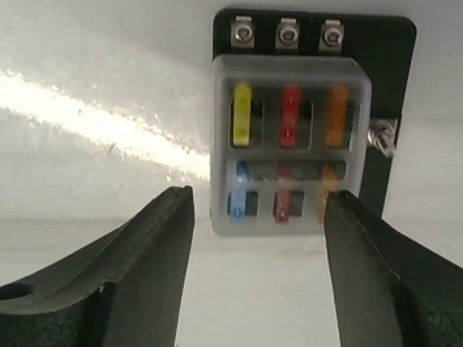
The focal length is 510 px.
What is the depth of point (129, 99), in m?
0.186
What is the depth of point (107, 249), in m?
0.095
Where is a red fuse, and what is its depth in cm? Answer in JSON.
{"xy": [292, 95], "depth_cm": 16.0}
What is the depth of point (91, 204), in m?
0.204
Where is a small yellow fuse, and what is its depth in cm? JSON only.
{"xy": [243, 94], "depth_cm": 15.8}
